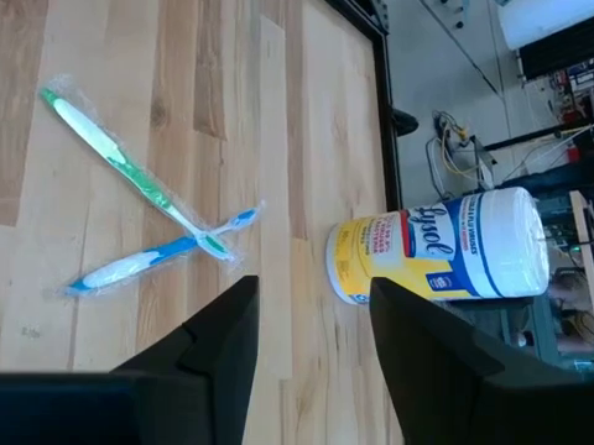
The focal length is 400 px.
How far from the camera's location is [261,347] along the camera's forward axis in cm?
38.6

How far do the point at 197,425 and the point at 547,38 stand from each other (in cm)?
610.3

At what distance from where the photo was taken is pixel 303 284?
44.9 centimetres

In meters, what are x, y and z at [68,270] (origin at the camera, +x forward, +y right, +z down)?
(0.266, -0.157, 0.033)

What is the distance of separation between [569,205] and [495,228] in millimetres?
2922

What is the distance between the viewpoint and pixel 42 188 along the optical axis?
0.262m

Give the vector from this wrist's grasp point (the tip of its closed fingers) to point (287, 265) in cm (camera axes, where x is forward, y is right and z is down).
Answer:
(32.6, -1.6, 2.7)

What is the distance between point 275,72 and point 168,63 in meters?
0.153

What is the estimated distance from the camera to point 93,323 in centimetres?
27.2

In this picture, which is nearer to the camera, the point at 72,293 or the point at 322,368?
the point at 72,293

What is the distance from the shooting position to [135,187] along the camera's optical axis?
31.5 cm

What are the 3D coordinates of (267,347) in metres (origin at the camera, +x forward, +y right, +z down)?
(0.392, -0.029, 0.123)

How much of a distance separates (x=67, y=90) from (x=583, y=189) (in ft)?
11.103

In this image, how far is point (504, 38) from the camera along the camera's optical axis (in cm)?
536.1

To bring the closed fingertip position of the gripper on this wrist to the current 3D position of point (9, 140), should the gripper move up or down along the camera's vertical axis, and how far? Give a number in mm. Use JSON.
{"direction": "up", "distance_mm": 73}

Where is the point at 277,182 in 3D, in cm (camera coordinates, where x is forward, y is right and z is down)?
(44.7, -2.2, -4.5)

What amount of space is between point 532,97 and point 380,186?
591.1 centimetres

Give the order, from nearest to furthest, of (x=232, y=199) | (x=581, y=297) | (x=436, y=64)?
(x=232, y=199) → (x=581, y=297) → (x=436, y=64)

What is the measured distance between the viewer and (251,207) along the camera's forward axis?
1.346 feet

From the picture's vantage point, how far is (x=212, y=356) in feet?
0.205

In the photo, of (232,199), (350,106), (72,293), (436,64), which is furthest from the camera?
(436,64)

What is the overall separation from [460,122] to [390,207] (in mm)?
3381

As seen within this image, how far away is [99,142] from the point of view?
291mm

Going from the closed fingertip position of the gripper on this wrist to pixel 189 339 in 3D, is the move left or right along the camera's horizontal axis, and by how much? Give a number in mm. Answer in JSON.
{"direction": "left", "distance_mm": 23}

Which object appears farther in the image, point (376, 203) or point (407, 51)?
point (407, 51)

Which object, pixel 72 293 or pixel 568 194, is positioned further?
pixel 568 194

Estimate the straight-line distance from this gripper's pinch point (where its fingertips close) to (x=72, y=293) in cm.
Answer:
22.4
